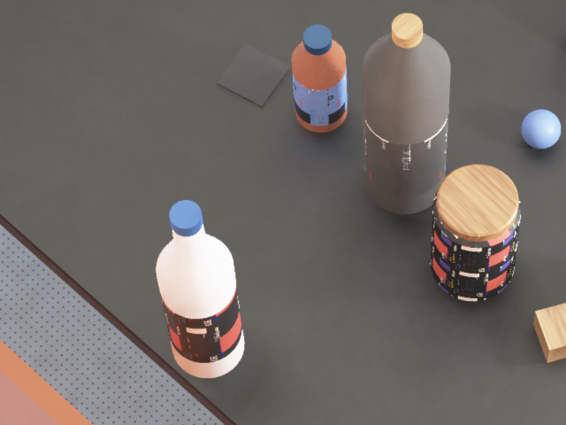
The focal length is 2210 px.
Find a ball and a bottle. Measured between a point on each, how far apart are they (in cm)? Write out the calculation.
Ball: pixel (540, 128), depth ≈ 237.8 cm
Bottle: pixel (405, 117), depth ≈ 219.5 cm
Offset in the image plane ≈ 15.6 cm
Depth offset = 237.8 - 219.5 = 18.3 cm
Straight-line distance = √(offset in the image plane² + depth offset²) = √(15.6² + 18.3²) = 24.0 cm
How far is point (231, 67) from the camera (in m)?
2.47
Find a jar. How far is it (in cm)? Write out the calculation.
Location: (475, 232)
Edges: (431, 230), (517, 234)
Apparent size = √((517 - 431)² + (234 - 230)²) = 86 px
Actual size ≈ 8.7 cm
Depth = focal length × actual size / apparent size = 2210 × 8.7 / 86 = 223.6 cm
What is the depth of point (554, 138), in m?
2.39
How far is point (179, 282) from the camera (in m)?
2.13
